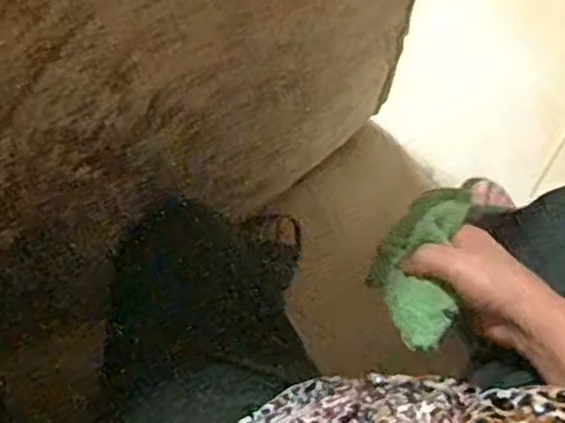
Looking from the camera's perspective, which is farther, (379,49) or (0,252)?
(379,49)

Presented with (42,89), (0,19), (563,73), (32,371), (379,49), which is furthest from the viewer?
(563,73)

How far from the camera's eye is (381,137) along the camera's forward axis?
110.0 centimetres

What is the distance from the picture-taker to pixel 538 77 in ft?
3.85

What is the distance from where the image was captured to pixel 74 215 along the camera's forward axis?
25.14 inches

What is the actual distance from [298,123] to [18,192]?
36.5 centimetres

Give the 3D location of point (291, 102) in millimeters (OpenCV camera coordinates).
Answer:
(10, -119, 797)

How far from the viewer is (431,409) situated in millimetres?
336

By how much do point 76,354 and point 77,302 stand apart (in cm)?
4.4

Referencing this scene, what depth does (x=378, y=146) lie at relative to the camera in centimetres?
110.5

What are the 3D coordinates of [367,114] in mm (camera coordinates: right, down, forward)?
(117, -134, 1004)

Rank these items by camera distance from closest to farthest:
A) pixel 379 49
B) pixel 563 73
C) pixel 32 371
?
1. pixel 32 371
2. pixel 379 49
3. pixel 563 73

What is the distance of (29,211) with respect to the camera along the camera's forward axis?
61.6 cm

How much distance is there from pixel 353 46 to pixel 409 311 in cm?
34.6

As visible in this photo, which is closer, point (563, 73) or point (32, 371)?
point (32, 371)

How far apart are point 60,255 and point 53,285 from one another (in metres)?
0.03

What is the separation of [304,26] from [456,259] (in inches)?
9.82

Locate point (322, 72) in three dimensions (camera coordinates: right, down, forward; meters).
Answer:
(0.043, -0.149, 0.784)

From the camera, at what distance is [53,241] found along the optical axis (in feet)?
2.05

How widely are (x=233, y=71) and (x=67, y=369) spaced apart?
286 millimetres

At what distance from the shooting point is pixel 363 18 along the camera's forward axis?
0.76 m

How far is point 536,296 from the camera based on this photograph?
21.72 inches

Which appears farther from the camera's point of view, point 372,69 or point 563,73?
point 563,73
